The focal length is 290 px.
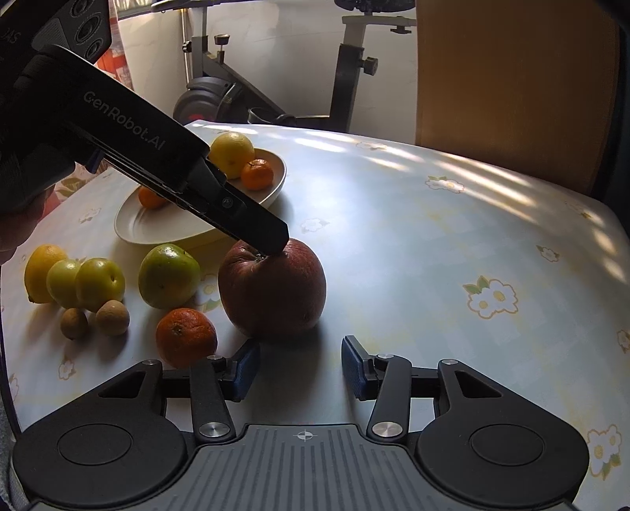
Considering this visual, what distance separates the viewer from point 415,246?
22.7 centimetres

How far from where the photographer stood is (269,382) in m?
0.163

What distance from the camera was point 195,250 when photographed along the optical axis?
25.6 centimetres

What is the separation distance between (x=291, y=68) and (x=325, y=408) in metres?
1.233

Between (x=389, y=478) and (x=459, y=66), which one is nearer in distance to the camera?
(x=389, y=478)

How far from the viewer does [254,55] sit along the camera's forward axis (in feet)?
3.266

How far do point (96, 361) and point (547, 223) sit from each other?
44.3 centimetres

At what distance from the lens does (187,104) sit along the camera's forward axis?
0.972 metres

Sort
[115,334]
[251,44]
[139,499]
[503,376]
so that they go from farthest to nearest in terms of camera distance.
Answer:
[251,44]
[115,334]
[503,376]
[139,499]

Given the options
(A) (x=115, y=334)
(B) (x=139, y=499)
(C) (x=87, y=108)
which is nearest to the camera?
(B) (x=139, y=499)

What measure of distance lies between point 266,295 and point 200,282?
0.105m

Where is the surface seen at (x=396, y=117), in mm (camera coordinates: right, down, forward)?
(353, -586, 937)

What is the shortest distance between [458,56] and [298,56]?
0.886 meters

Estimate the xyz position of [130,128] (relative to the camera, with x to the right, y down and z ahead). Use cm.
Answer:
(-5.3, -4.6, 7.3)

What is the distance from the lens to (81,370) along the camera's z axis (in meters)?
0.175

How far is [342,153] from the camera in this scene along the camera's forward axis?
1.219ft

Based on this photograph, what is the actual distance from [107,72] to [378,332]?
102.1 cm

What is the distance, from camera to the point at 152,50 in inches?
35.84

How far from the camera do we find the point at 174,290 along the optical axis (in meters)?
0.192

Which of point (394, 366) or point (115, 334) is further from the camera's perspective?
point (115, 334)

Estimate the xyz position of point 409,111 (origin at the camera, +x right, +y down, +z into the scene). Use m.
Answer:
(0.391, -0.593, 0.897)

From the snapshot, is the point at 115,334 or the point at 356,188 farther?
the point at 356,188

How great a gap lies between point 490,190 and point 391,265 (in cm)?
18.8
